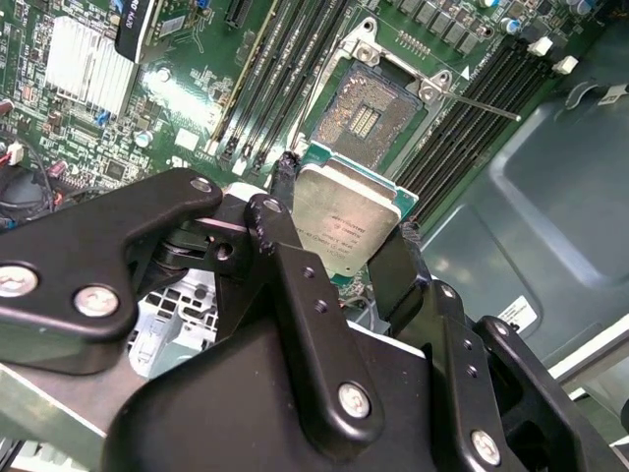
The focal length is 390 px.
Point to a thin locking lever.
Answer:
(484, 105)

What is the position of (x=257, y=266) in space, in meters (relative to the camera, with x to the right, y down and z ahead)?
(-0.014, 0.008, 0.097)

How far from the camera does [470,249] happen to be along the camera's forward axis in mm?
251

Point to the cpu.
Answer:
(345, 217)

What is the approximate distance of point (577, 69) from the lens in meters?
0.232

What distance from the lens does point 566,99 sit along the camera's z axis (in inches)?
8.98

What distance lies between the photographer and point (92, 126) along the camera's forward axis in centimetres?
25.2

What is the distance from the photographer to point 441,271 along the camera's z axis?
10.51 inches

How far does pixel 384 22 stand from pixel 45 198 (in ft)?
0.832

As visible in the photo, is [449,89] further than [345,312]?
No

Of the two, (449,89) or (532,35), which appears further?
(449,89)

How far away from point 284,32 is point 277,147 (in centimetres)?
6.9

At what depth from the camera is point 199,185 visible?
10.3cm

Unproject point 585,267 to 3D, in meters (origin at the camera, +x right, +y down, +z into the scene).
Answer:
(0.124, 0.016, 0.176)

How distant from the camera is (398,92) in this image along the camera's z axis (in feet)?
0.785

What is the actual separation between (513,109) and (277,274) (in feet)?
0.743

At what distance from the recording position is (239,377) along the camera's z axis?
0.065m

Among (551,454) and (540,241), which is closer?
(551,454)

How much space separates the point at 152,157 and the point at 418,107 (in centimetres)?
17.9
